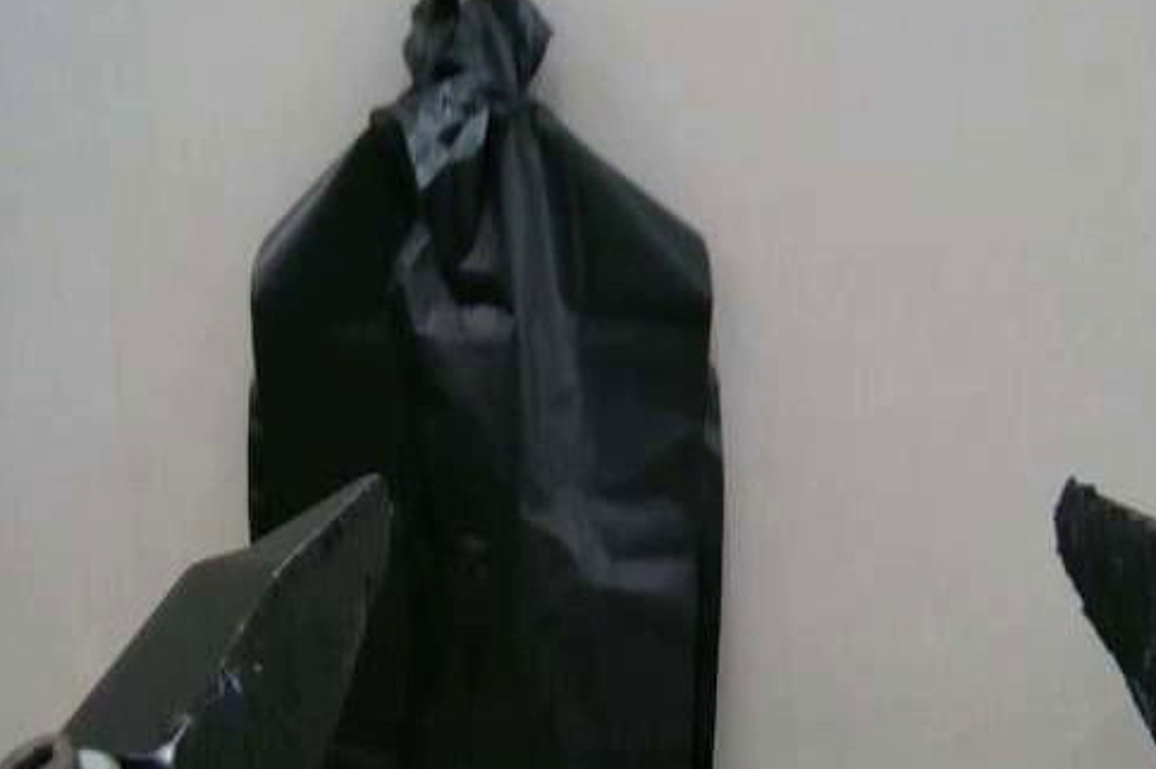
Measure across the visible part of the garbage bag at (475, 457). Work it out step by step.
Physical span ≈ 29.9 cm
Edges: (251, 457), (720, 457)
Apparent span = 720 - 251 = 469 px
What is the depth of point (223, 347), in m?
0.513
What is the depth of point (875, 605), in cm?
49.9
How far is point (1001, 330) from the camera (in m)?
0.459
